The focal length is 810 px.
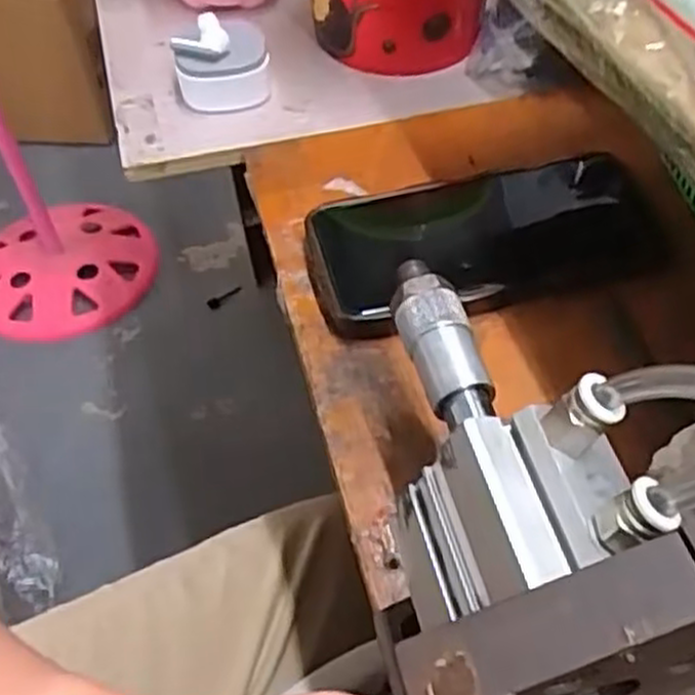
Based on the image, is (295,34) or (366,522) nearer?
(366,522)

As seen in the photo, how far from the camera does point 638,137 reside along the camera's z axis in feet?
1.38

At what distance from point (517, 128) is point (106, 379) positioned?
0.96 m

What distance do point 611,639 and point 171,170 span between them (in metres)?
0.36

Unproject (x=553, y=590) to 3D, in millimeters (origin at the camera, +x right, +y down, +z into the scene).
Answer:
(47, 55, 181)

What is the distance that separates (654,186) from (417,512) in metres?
0.26

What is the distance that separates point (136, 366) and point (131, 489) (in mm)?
213

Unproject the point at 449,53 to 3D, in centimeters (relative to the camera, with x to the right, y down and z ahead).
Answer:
(6.3, -17.9, 48.6)

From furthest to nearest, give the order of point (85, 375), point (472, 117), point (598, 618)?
1. point (85, 375)
2. point (472, 117)
3. point (598, 618)

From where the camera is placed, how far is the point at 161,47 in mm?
506

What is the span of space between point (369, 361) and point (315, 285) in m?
0.05

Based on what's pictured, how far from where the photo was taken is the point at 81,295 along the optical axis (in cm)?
133.7

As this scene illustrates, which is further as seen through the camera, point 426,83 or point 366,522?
point 426,83

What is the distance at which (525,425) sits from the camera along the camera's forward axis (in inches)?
8.69

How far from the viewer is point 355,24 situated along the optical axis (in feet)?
1.53

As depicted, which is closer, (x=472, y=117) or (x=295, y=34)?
(x=472, y=117)

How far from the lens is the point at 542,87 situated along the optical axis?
463 millimetres

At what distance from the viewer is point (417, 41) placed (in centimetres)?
47.5

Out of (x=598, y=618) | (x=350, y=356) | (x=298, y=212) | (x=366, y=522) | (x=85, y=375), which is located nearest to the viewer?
(x=598, y=618)

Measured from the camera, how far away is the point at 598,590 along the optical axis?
0.581 ft

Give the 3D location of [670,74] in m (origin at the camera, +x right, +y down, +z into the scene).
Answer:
(0.100, -0.084, 0.241)

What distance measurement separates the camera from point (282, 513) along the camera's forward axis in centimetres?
51.5

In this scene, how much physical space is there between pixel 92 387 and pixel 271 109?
876 millimetres
